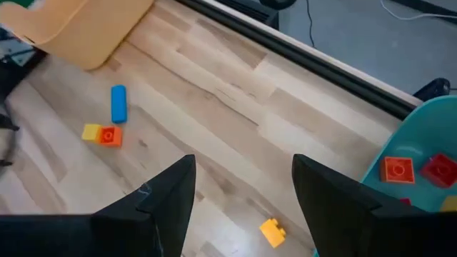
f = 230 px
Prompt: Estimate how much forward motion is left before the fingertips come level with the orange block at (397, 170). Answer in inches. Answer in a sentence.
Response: The forward distance from the fingertips along the gripper's pointing direction to the orange block at (397, 170) is 6.8 inches.

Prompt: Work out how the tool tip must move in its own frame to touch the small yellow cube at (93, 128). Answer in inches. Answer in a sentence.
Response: Go 10.1 inches to the left, 3.7 inches down and 11.7 inches forward.

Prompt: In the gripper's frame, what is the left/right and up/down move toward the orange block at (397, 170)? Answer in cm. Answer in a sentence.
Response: It's 21.5 centimeters to the right and 10.6 centimeters down in the gripper's frame.

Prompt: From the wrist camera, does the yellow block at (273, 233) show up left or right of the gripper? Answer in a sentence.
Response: To center on the yellow block at (273, 233), the arm must translate right.

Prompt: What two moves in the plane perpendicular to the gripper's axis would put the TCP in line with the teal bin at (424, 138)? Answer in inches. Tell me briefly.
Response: Move 9.6 inches to the right and 2.4 inches down.

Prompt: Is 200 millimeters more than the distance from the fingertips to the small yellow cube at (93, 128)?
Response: nope

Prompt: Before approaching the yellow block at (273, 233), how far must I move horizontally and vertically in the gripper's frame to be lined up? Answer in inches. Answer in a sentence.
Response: It's 2.0 inches to the right and 7.2 inches down in the gripper's frame.

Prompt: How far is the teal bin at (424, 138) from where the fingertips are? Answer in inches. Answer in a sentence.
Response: The distance from the fingertips to the teal bin at (424, 138) is 12.1 inches.

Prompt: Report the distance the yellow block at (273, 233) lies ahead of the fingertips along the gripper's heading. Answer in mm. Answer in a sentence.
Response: The approach depth from the fingertips to the yellow block at (273, 233) is about 141 millimeters.

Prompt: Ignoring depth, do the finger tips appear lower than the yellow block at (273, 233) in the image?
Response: Nope.

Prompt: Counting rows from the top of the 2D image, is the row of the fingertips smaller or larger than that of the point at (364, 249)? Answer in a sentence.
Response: The row number is smaller for the fingertips.

